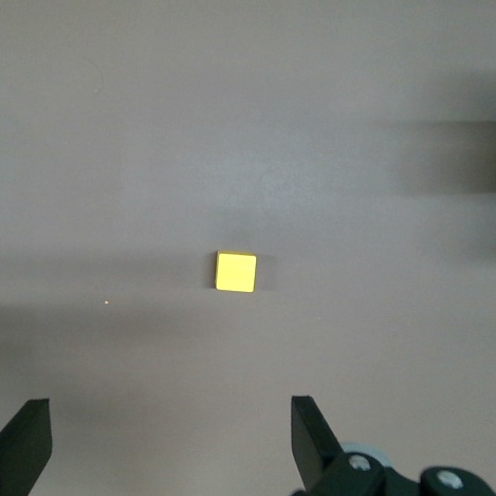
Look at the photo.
Does the yellow block fit in 2 centimetres of space side to side? Yes or no?
Answer: no
What is the distance between the camera and the yellow block? Round it. Write numbers in words.
Answer: fifty-four centimetres
